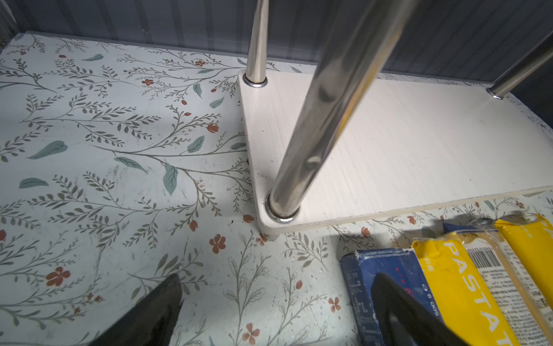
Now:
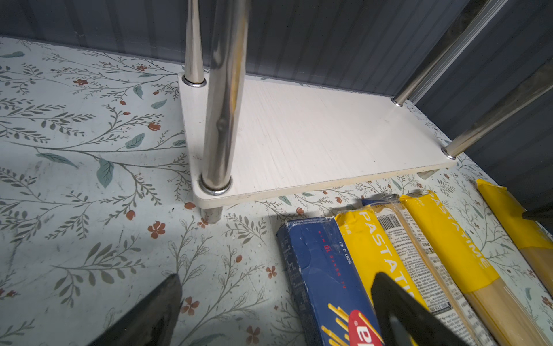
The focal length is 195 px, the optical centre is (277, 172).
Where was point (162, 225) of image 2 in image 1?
[223, 239]
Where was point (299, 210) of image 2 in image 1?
[364, 231]
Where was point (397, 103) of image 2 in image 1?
[496, 95]
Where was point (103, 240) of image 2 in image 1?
[170, 251]
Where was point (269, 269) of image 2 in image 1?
[331, 301]
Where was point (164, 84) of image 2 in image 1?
[221, 79]
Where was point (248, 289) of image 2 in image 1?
[309, 323]
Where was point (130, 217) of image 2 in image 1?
[193, 228]
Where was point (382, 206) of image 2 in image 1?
[473, 235]
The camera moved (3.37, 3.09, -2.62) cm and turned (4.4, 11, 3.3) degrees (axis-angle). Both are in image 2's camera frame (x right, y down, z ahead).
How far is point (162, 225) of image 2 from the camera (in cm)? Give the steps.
Same point in image 1: (223, 239)
Lens distortion: small
Corrected for the turn = (223, 239) rotated by (-4.4, -11, -3.3) degrees = (182, 267)
Disparity in y = 267 - 225 = 42 px
Pixels from centre = 267 - 172 = 95 px
Depth = (focal length * move down - pixels from centre * move ahead) / disparity = (195 * 3.09 - 95 * (-2.62)) / 42 = (602.55 - (-248.9)) / 42 = 851.45 / 42 = 20.3 cm
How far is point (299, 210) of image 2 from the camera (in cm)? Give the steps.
Same point in image 1: (364, 231)
Lens distortion: small
Corrected for the turn = (364, 231) rotated by (-4.4, -11, -3.3) degrees = (327, 239)
Disparity in y = 239 - 210 = 29 px
Pixels from centre = 239 - 172 = 67 px
Depth = (focal length * move down - pixels from centre * move ahead) / disparity = (195 * 3.09 - 67 * (-2.62)) / 29 = (602.55 - (-175.54)) / 29 = 778.09 / 29 = 26.8 cm
